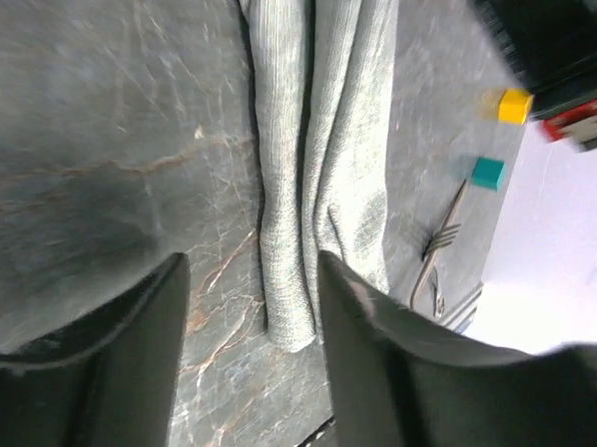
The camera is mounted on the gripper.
Laterally, the teal block seen at column 488, row 172 lies away from the gripper tips by 24.8 centimeters right.
The side of the gripper that the yellow block seen at column 515, row 103 is on is the right.
Depth-wise, along the approach, the cloth seen at column 321, row 20 lies in front of the fingers by 7.7 centimeters.
For the fingertips to be even with the teal block seen at column 488, row 172, the arm must advance 23.5 centimeters.
The left-right offset of the cloth seen at column 321, row 20 with respect to the end effector is 2.7 centimeters right.
Along the gripper's pointing direction, the yellow block seen at column 515, row 103 lies ahead of the fingertips by 29.5 centimeters.
